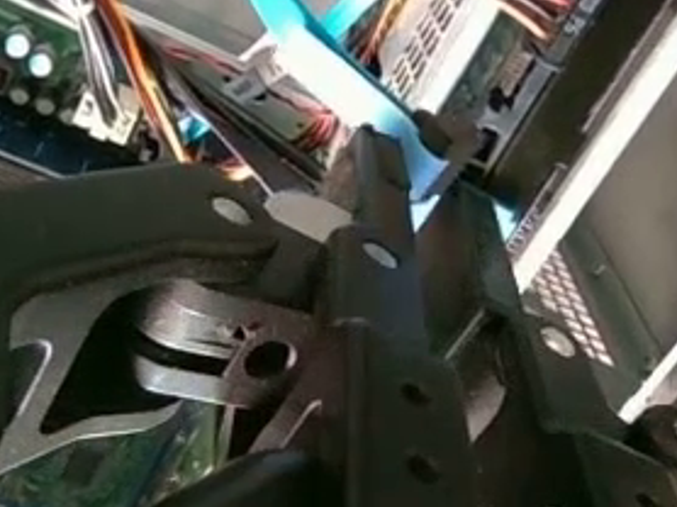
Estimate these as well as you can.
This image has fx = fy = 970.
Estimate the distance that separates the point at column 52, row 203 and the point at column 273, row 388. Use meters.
~0.034 m.
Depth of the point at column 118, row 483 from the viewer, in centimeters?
~43.6 cm.
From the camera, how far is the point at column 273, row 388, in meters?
~0.113 m.
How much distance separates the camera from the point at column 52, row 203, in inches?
~3.8 in.
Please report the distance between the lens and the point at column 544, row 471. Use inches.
~3.9 in.
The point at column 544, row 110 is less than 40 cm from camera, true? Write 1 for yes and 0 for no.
1
